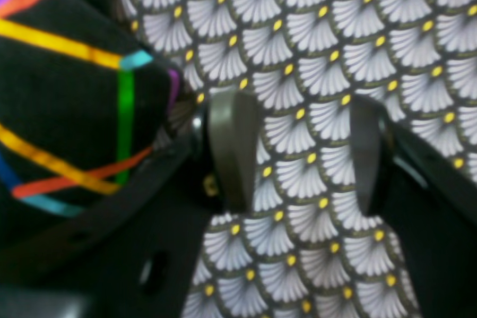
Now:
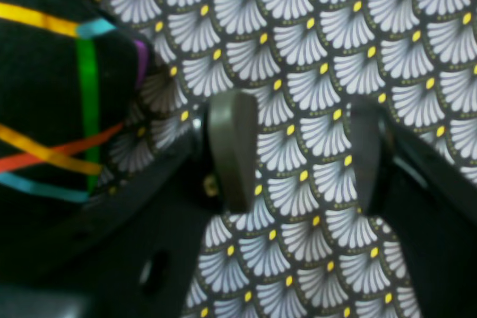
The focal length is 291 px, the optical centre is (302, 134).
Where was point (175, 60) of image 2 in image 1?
[202, 87]
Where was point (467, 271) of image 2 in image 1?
on the gripper
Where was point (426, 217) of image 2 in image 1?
on the gripper
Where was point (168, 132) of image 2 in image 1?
hidden
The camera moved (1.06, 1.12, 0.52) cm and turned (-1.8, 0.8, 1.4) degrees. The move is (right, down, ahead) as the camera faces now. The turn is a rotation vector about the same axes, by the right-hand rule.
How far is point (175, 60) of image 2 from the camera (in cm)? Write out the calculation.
Same point in image 1: (202, 87)
Lens distortion: small
Without the rotation = (202, 87) rotated by (1.8, -0.8, -1.4) degrees = (196, 80)
Disparity in x = 196 - 175 = 21 px
Pixels from centre = 196 - 302 = -106 px
Depth = (focal length * move right - pixels from centre * move ahead) / disparity = (291 * 1.06 - (-106) * 0.52) / 21 = (308.46 - (-55.12)) / 21 = 363.58 / 21 = 17.3 cm
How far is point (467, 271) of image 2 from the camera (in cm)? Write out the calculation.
Same point in image 1: it moves with the camera, so can't triangulate
Estimated depth: about 6.0 cm
